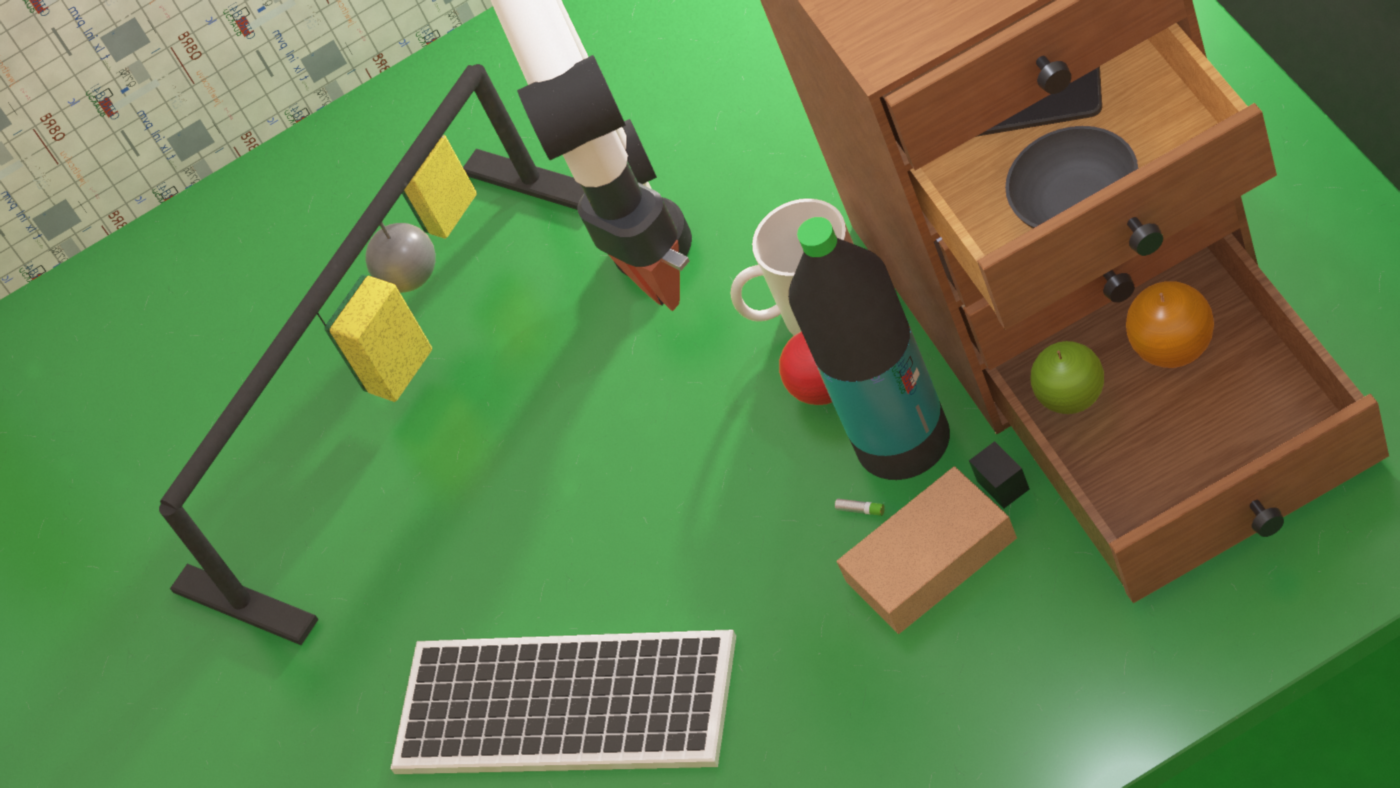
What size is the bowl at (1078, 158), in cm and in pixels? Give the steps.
Actual span ≈ 10.4 cm
Opposite edges: (1007, 199), (1118, 136)
Apparent span = sqrt((1118 - 1007)^2 + (199 - 136)^2) = 128 px
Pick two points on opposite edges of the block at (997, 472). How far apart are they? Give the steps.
Actual span ≈ 5.2 cm
Opposite edges: (978, 453), (1020, 496)
Apparent span = sqrt((1020 - 978)^2 + (496 - 453)^2) = 60 px
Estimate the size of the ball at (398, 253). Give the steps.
Actual span ≈ 6.6 cm
Opposite edges: (371, 238), (431, 273)
Apparent span = sqrt((431 - 371)^2 + (273 - 238)^2) = 69 px
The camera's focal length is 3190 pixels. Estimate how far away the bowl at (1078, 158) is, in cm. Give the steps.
Depth = focal length * actual span / apparent span = 3190 * 10.4 / 128 = 259.2 cm
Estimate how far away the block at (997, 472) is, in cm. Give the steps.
Depth = focal length * actual span / apparent span = 3190 * 5.2 / 60 = 276.5 cm
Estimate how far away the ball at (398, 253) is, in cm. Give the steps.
Depth = focal length * actual span / apparent span = 3190 * 6.6 / 69 = 305.1 cm
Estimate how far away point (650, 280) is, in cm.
264.5
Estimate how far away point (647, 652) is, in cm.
280.5
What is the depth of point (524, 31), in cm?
250.9
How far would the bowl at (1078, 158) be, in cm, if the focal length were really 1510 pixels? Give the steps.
Depth = focal length * actual span / apparent span = 1510 * 10.4 / 128 = 122.7 cm
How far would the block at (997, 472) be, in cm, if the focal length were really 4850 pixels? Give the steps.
Depth = focal length * actual span / apparent span = 4850 * 5.2 / 60 = 420.3 cm
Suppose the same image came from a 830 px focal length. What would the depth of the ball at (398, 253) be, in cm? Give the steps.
Depth = focal length * actual span / apparent span = 830 * 6.6 / 69 = 79.4 cm
